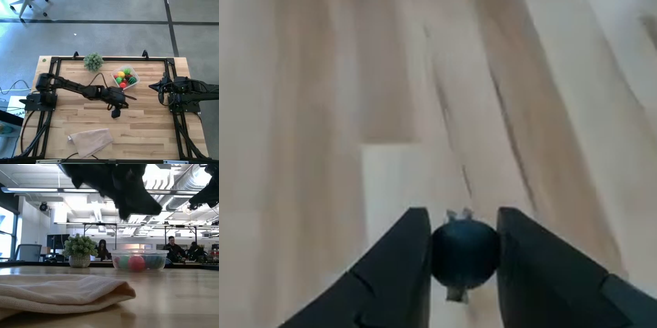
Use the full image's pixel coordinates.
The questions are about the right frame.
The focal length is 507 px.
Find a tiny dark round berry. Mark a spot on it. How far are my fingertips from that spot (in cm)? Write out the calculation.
Where the fingertips would meet: pixel (472, 235), depth ≈ 11.0 cm
Tiny dark round berry: pixel (465, 250), depth ≈ 9.7 cm
Forward = object depth − fingertip depth = 9.7 − 11.0 = -1.3 cm
Right of the fingertips ≈ -0.2 cm
Down from the fingertips ≈ 0.1 cm
Straight-line distance = √(forward² + right² + down²) = √((-1.3)² + (-0.2)² + 0.1²) = 1.3 cm
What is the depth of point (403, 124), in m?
0.30
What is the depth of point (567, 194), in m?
0.28
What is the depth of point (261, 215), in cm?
25.1
